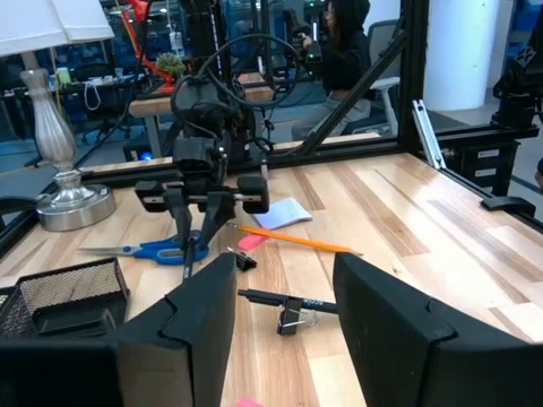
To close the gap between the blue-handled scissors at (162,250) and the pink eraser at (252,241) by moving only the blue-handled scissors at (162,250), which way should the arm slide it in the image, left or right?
right

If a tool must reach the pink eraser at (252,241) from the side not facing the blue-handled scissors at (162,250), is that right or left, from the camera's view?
right

